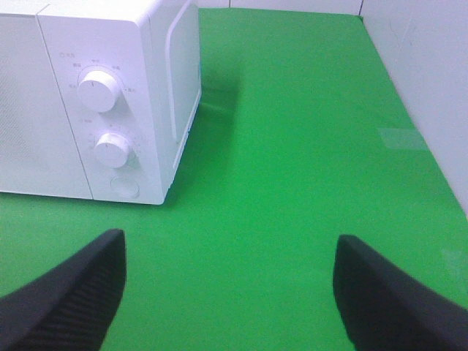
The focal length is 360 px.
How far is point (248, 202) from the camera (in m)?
0.495
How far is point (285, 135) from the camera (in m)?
0.614
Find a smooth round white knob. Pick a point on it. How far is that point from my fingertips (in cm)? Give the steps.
Where the fingertips would meet: at (234, 257), depth ≈ 12.0 cm
Smooth round white knob: at (98, 89), depth ≈ 34.5 cm
Ahead = object depth − fingertip depth = 34.5 − 12.0 = 22.5 cm
Right of the fingertips ≈ -12.8 cm
Down from the fingertips ≈ -9.9 cm
Distance = √(ahead² + right² + down²) = √(22.5² + (-12.8)² + (-9.9)²) = 27.7 cm
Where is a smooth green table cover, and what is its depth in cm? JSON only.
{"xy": [289, 167], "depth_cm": 55.2}
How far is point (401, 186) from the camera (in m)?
0.528
